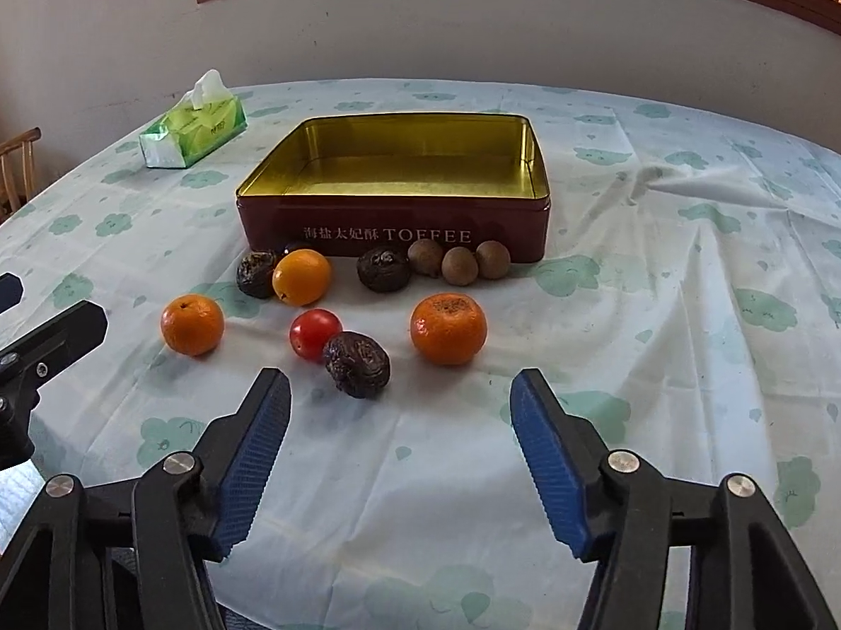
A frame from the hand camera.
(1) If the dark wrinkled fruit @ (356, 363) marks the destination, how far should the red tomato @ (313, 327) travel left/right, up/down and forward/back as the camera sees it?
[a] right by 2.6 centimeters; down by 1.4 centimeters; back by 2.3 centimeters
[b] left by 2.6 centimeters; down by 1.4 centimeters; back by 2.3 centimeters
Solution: a
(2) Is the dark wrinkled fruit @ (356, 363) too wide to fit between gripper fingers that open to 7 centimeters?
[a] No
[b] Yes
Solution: a
